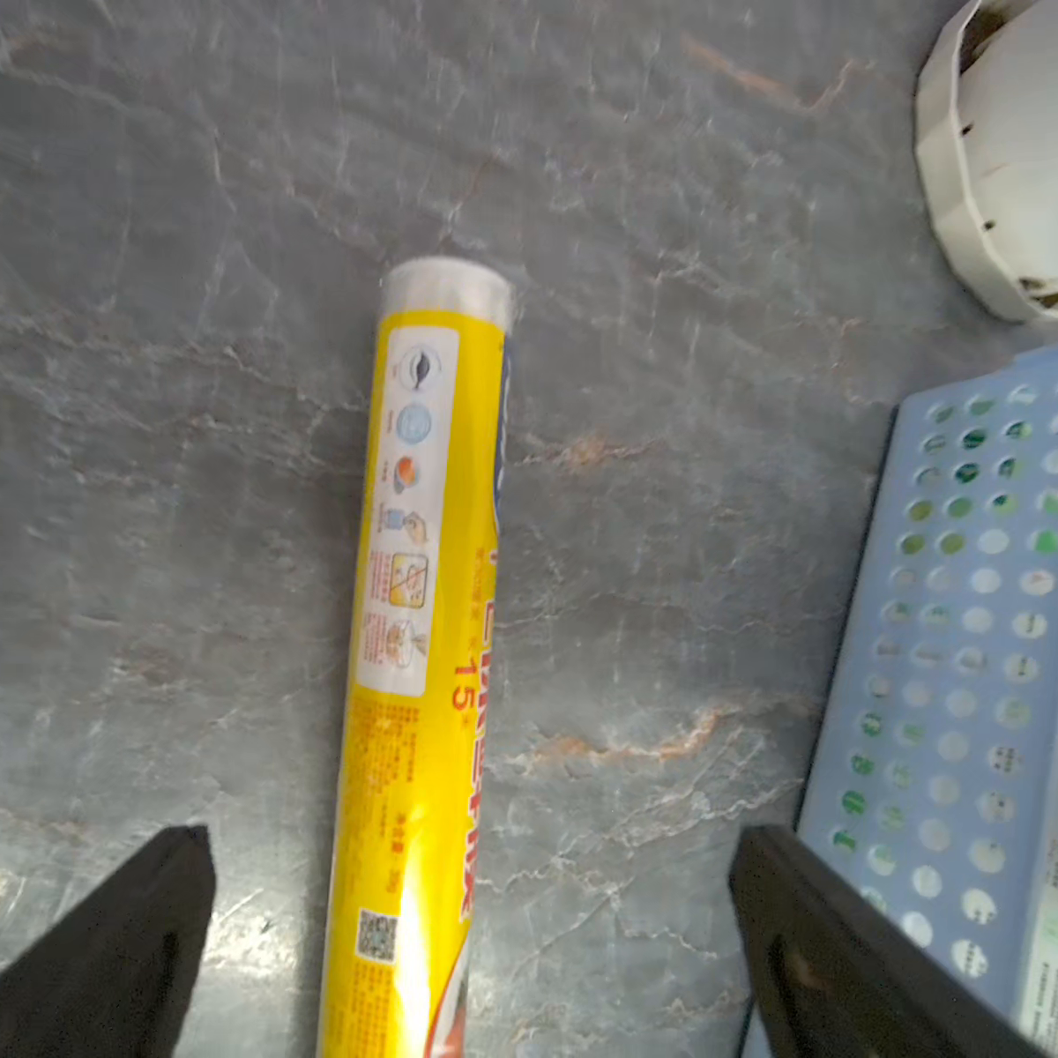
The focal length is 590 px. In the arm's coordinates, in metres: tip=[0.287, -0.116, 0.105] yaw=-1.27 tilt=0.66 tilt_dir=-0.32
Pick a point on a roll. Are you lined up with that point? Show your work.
Roll: at (434, 596)
Going straight down, the gripper lands at: (355, 743)
Offset right in the picture ≈ 0.017 m
Offset up in the picture ≈ 0.035 m
Picture right, in the arm's axes = (cos(yaw), sin(yaw)) = (cos(-1.27), sin(-1.27)) = (0.296, -0.955)
Picture up, in the arm's axes = (-sin(yaw), cos(yaw)) = (0.955, 0.296)
Move = offset right × picture right + offset up × picture up = 0.017 × (0.296, -0.955) + 0.035 × (0.955, 0.296) = (0.038, -0.006) m
Goal = tip + move = (0.287, -0.116) + (0.038, -0.006) = (0.325, -0.122) m
Length of the move = √(0.038² + (-0.006)²) = 0.038 m
Lined up (within 0.02 m)? 0.038 ≥ 0.02, so no
